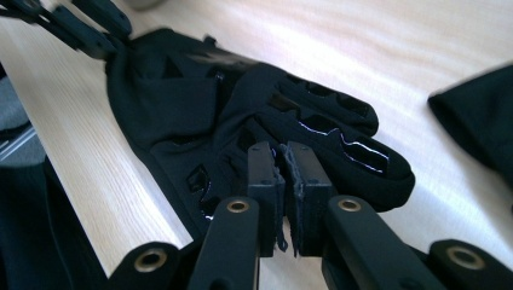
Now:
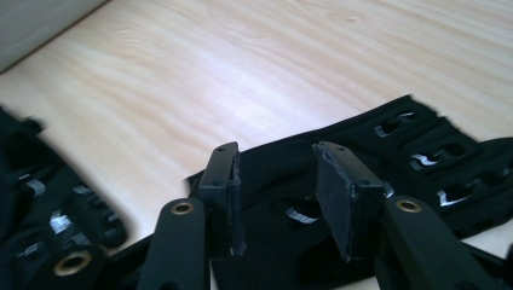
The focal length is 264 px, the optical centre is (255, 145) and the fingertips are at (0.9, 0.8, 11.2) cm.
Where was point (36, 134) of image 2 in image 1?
[215, 46]
